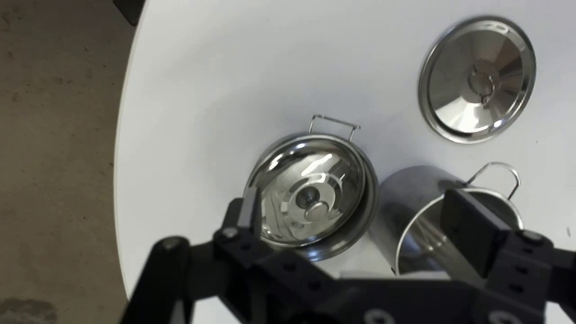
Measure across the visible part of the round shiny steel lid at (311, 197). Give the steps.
Actual size ≈ 8.7 cm
Edge pixels: (296, 135), (321, 238)
Size in the image = √((321 − 296)² + (238 − 135)²) = 106 px
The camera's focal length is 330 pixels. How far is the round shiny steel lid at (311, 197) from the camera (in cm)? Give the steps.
Depth = focal length × actual size / size in the image = 330 × 8.7 / 106 = 27.1 cm
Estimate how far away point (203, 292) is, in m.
0.12
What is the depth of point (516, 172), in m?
0.31
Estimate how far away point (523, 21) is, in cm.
26.7
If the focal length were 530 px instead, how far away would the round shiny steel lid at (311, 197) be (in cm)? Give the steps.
Depth = focal length × actual size / size in the image = 530 × 8.7 / 106 = 43.5 cm
